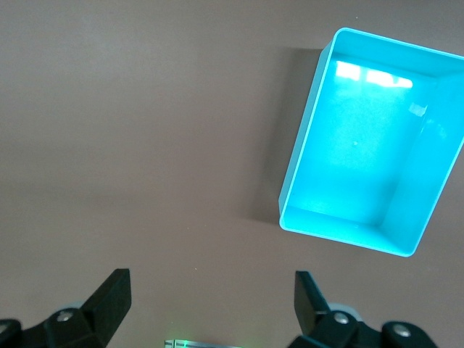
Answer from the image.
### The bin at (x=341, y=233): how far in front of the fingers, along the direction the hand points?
32.3 centimeters

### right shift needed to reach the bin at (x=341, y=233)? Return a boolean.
true

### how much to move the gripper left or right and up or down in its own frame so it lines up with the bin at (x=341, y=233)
20.5 centimeters to the right, 8.3 centimeters down

